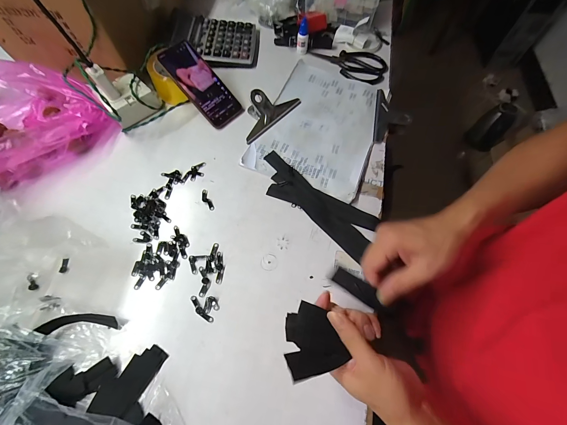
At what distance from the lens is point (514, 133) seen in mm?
1162

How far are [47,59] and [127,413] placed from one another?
0.656 m

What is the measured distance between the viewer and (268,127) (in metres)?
0.504

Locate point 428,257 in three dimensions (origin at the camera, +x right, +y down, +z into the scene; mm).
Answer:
(159, 50, 289)

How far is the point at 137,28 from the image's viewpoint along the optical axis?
605mm

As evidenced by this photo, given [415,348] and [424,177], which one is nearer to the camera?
[415,348]

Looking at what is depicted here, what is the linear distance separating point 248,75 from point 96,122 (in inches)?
13.31

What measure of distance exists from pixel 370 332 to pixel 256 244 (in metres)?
0.200

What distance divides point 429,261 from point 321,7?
68.8 centimetres

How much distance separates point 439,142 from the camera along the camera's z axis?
1.584m

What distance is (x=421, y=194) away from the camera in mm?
1690

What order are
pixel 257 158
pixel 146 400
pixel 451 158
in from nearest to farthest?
pixel 146 400 < pixel 257 158 < pixel 451 158

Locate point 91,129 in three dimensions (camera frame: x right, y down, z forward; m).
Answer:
(-0.351, -0.152, 0.480)

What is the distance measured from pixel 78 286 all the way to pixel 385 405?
1.386 feet

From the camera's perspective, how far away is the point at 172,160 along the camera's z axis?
480 mm

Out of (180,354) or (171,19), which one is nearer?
(180,354)

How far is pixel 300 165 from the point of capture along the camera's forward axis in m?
0.472

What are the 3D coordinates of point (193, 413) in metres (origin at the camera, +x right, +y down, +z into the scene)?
(-0.106, 0.237, 0.310)

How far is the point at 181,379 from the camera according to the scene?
0.327 meters

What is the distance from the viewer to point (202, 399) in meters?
0.314

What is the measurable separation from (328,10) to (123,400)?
86.5cm

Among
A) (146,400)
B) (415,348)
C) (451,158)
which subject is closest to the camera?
(146,400)

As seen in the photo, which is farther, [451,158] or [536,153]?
[451,158]
